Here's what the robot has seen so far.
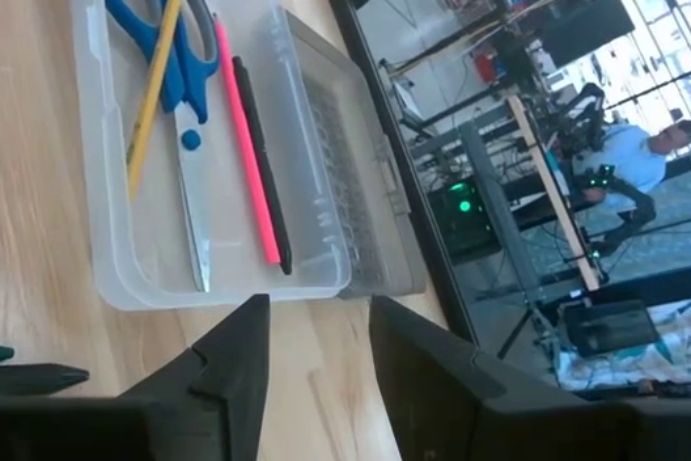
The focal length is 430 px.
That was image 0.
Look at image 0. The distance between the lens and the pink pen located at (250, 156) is 9.8 inches.
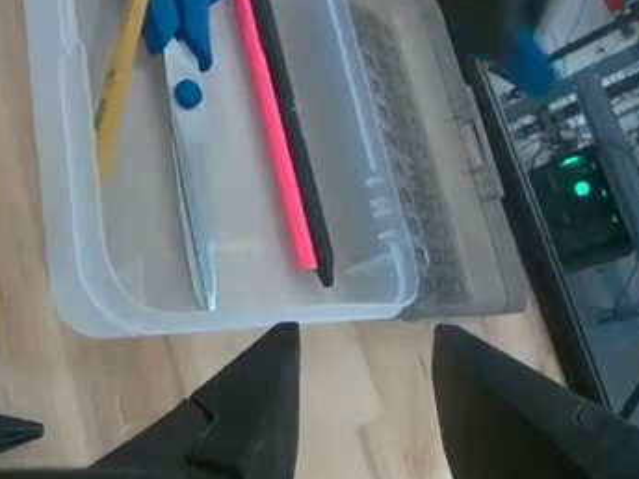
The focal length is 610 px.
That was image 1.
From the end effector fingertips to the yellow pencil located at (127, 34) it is 5.6 inches.
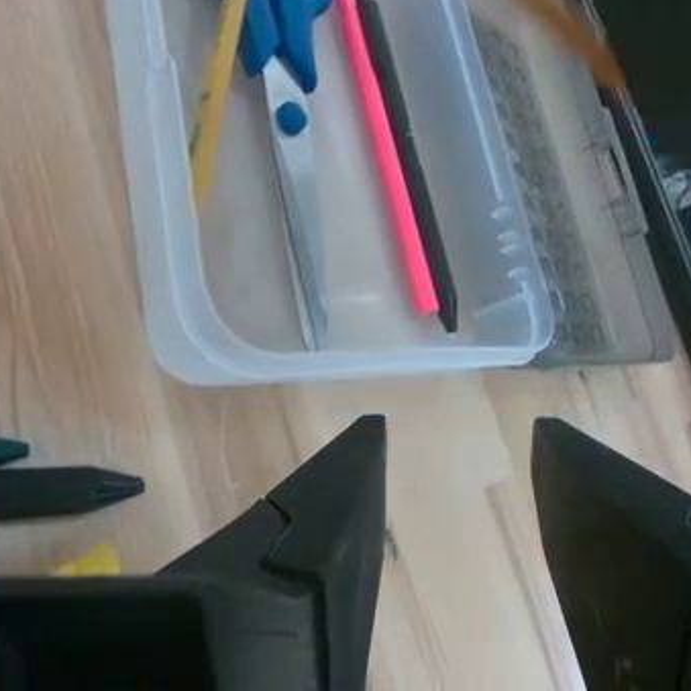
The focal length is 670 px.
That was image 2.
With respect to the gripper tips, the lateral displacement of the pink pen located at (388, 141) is 0.6 inches to the left.
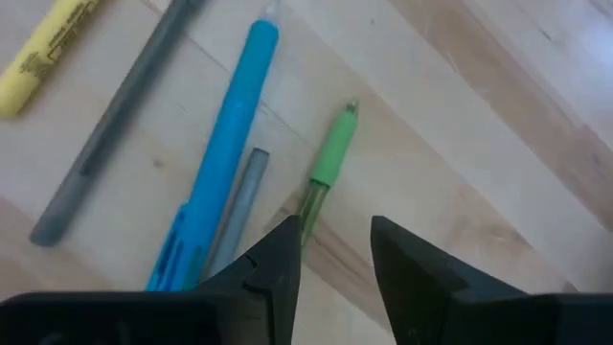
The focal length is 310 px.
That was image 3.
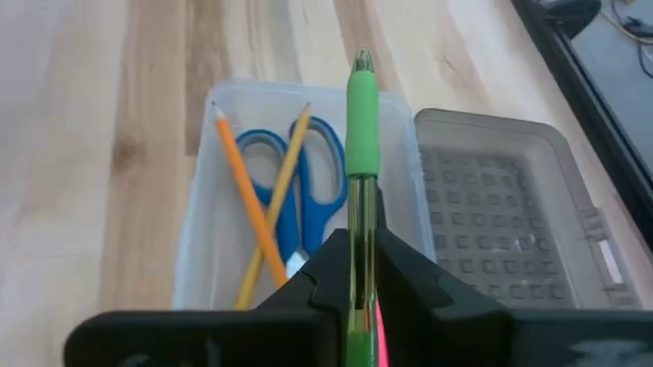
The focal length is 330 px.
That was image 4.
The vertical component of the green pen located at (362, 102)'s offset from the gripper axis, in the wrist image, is 1.7 inches up.
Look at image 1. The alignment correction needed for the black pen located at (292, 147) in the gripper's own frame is 0.8 inches to the left and 0.2 inches up.
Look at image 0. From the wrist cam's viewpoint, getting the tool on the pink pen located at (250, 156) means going up.
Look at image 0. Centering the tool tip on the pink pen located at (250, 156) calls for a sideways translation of 1.2 inches to the left.
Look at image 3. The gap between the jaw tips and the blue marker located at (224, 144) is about 2.2 inches.
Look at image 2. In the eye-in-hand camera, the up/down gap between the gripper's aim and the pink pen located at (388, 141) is 1.4 inches up.
